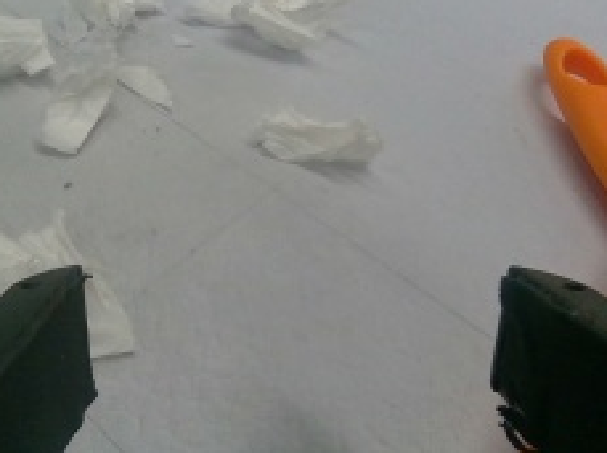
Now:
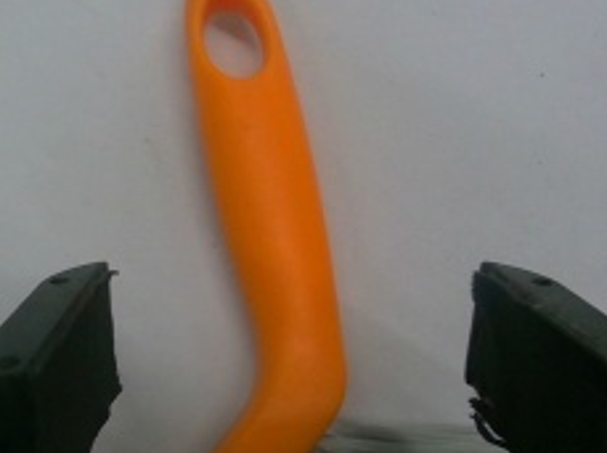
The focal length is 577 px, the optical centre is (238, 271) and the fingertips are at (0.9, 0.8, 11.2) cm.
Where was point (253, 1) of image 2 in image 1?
[589, 62]
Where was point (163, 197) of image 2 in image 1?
[531, 160]
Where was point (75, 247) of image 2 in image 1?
[472, 177]
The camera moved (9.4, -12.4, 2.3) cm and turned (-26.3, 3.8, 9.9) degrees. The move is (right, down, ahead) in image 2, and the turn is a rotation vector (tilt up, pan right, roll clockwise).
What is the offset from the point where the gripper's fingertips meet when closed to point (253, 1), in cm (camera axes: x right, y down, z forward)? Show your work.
In image 1: (589, 62)
Lens distortion: small
With the camera's turn undone = (589, 62) rotated by (26.3, -3.8, -9.9) degrees = (578, -396)
Disparity in y = -396 - 1 = -397 px
Pixels from centre = -396 - 271 = -667 px
Depth = (focal length × move down - pixels from centre × move ahead) / disparity = (577 × (-12.4) - (-667) × 2.3) / (-397) = (-7154.8 - (-1534.1)) / (-397) = -5620.7 / (-397) = 14.2 cm
Right of the camera = (x - centre x) × depth / focal length = (253 - 238) × 14.2 / 577 = 0.4 cm
Down from the camera = (y - centre y) × depth / focal length = (1 - 271) × 14.2 / 577 = -6.6 cm
From the fingertips = (right, down, depth) - fingertips = (0.4, -6.6, 14.2) - (0.9, 0.8, 11.2) = (-0.5, -7.4, 3.0) cm
Between the fingers? no
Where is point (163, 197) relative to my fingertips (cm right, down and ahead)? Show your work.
In image 1: (531, 160)
Lens distortion: small
With the camera's turn undone = (531, 160) rotated by (26.3, -3.8, -9.9) degrees = (496, -218)
Disparity in y = -218 - 197 = -415 px
Pixels from centre = -218 - 271 = -489 px
Depth = (focal length × move down - pixels from centre × move ahead) / disparity = (577 × (-12.4) - (-489) × 2.3) / (-415) = (-7154.8 - (-1124.7)) / (-415) = -6030.1 / (-415) = 14.5 cm
Right of the camera = (x - centre x) × depth / focal length = (163 - 238) × 14.5 / 577 = -1.9 cm
Down from the camera = (y - centre y) × depth / focal length = (197 - 271) × 14.5 / 577 = -1.9 cm
From the fingertips = (right, down, depth) - fingertips = (-1.9, -1.9, 14.5) - (0.9, 0.8, 11.2) = (-2.8, -2.7, 3.3) cm
Between the fingers? no
